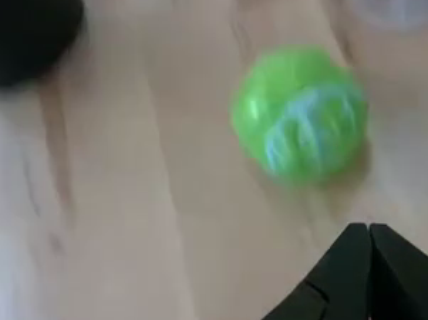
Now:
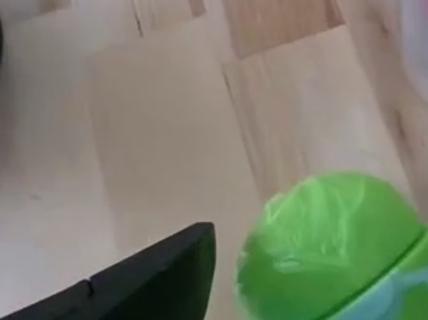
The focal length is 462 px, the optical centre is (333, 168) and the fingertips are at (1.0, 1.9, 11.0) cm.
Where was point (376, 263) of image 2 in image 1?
[308, 80]
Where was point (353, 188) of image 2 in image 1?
[300, 54]
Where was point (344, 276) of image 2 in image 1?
[291, 83]
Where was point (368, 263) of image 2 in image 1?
[304, 80]
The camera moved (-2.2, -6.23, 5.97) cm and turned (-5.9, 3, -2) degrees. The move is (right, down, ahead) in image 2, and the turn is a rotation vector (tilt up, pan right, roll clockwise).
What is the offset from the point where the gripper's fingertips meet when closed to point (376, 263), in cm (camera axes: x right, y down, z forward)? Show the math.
In image 1: (308, 80)
Lens distortion: small
Without the rotation = (308, 80) rotated by (5.9, -3, 2) degrees = (287, 28)
Shift in y = 28 - 263 = -235 px
Pixels from centre = 28 - 168 = -140 px
Depth = (focal length * move down - pixels from centre * move ahead) / shift = (462 * (-6.23) - (-140) * 5.97) / (-235) = (-2878.26 - (-835.8)) / (-235) = -2042.46 / (-235) = 8.7 cm
Right of the camera = (x - centre x) * depth / focal length = (376 - 333) * 8.7 / 462 = 0.8 cm
Down from the camera = (y - centre y) * depth / focal length = (263 - 168) * 8.7 / 462 = 1.8 cm
From the fingertips = (right, down, depth) - fingertips = (0.8, 1.8, 8.7) - (1.0, 1.9, 11.0) = (-0.2, -0.1, -2.3) cm
Would the fingertips close on that exact spot? yes
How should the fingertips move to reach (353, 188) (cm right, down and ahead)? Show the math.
In image 1: (300, 54)
Lens distortion: small
Without the rotation = (300, 54) rotated by (5.9, -3, 2) degrees = (279, 0)
Shift in y = 0 - 188 = -188 px
Pixels from centre = 0 - 168 = -168 px
Depth = (focal length * move down - pixels from centre * move ahead) / shift = (462 * (-6.23) - (-168) * 5.97) / (-188) = (-2878.26 - (-1002.96)) / (-188) = -1875.3 / (-188) = 10.0 cm
Right of the camera = (x - centre x) * depth / focal length = (353 - 333) * 10.0 / 462 = 0.4 cm
Down from the camera = (y - centre y) * depth / focal length = (188 - 168) * 10.0 / 462 = 0.4 cm
From the fingertips = (right, down, depth) - fingertips = (0.4, 0.4, 10.0) - (1.0, 1.9, 11.0) = (-0.6, -1.5, -1.0) cm
Would the fingertips close on that exact spot? maybe
